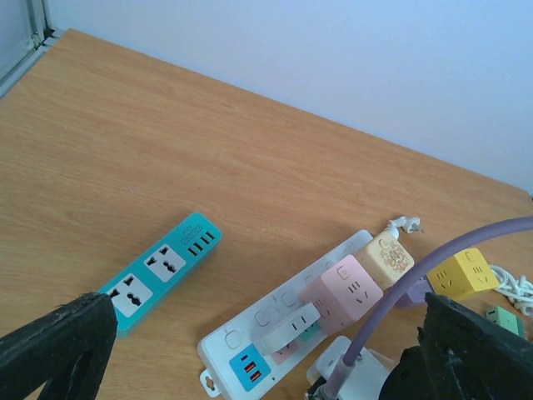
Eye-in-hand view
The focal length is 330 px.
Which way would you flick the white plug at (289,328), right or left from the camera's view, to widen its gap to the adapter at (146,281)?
right
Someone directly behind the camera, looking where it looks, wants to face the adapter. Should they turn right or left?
left
